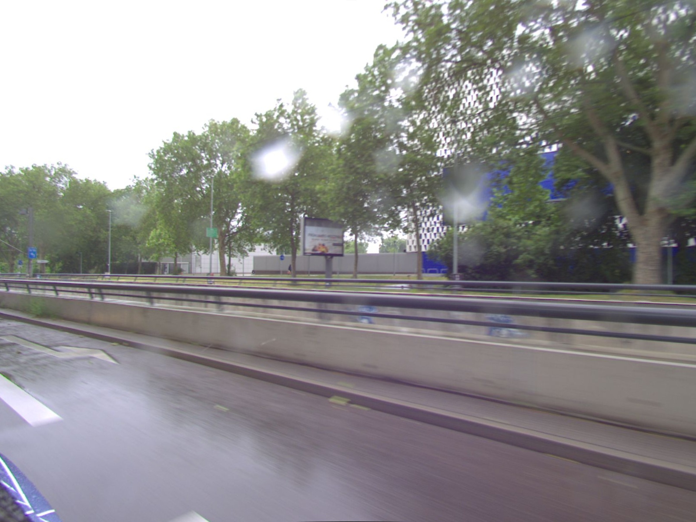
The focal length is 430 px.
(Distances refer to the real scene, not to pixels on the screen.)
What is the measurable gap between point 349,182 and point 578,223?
2022 cm

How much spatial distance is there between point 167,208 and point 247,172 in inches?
1082

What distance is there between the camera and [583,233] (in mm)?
29953

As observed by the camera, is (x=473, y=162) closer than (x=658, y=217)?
No

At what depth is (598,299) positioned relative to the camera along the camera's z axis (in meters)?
10.5

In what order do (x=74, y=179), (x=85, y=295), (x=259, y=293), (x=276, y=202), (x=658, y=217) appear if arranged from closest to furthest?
(x=85, y=295) → (x=259, y=293) → (x=658, y=217) → (x=276, y=202) → (x=74, y=179)

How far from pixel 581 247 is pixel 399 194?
16.7 metres

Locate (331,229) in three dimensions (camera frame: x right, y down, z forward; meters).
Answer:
(-1.31, -2.40, 33.97)

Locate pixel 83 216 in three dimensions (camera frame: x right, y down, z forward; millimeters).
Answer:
(-46791, -7597, 77469)

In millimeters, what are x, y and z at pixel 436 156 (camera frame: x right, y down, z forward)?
(5572, -6380, 27255)

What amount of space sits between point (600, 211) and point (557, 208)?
5259 millimetres

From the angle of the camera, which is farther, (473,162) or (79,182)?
(79,182)

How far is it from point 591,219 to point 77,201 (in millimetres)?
80652

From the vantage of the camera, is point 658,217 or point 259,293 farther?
point 658,217

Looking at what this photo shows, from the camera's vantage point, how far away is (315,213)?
1312 inches

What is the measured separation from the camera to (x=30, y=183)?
238 ft

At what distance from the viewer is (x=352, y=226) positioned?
45.7m

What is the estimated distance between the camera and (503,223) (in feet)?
117

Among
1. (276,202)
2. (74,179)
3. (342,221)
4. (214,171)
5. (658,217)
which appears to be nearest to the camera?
(658,217)

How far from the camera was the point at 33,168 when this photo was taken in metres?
72.6

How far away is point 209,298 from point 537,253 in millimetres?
25793

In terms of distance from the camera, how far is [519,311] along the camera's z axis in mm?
11718

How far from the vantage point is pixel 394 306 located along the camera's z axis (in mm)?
14283
